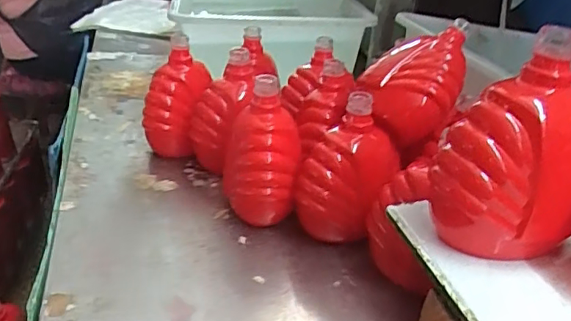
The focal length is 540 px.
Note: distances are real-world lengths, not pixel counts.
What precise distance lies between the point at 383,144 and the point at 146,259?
29.3 cm

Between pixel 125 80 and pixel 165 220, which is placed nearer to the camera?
pixel 165 220

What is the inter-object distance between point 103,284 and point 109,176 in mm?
239

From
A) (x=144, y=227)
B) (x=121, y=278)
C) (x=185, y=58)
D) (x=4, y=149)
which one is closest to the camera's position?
(x=121, y=278)

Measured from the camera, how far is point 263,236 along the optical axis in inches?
25.68

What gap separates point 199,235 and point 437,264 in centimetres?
32.1

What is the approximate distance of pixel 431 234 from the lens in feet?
1.472

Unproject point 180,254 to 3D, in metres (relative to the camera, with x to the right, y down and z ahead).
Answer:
(-0.118, 0.106, 0.607)

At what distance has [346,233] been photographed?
2.064 feet

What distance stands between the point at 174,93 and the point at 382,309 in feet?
1.391

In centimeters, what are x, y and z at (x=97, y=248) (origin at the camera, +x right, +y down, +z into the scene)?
(-21.4, 10.0, 61.4)

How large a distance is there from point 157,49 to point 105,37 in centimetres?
21.9

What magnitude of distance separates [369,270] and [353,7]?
28.85 inches

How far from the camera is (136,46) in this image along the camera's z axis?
4.576ft

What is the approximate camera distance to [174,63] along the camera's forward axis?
788 mm

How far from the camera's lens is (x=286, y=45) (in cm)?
96.3

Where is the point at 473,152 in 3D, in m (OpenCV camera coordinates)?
(0.137, -0.006, 0.395)

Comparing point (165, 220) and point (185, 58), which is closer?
point (165, 220)

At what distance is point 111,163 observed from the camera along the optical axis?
79.6cm

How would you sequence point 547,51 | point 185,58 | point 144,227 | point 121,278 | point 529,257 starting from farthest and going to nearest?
point 185,58, point 144,227, point 121,278, point 529,257, point 547,51

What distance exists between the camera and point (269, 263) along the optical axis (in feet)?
1.984

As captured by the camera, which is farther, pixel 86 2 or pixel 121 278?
pixel 86 2

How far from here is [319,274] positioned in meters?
0.587
